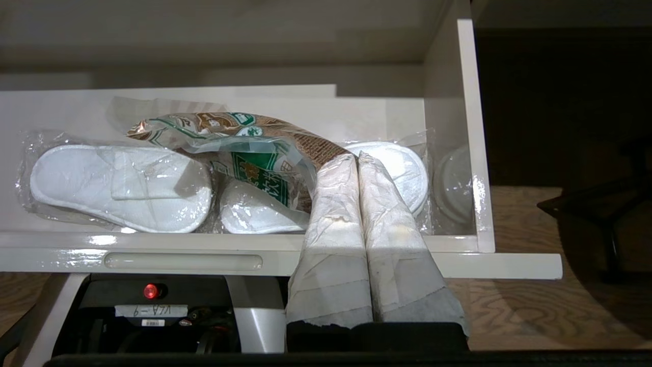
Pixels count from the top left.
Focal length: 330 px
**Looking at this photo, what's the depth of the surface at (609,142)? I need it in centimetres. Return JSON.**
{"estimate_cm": 85.1}

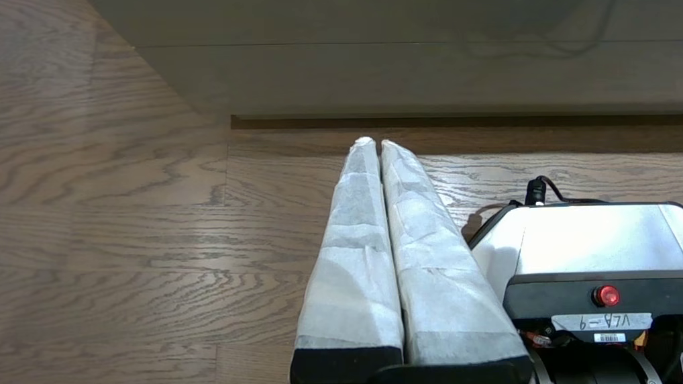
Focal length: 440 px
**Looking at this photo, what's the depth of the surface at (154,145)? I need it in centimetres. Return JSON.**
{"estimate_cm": 89.5}

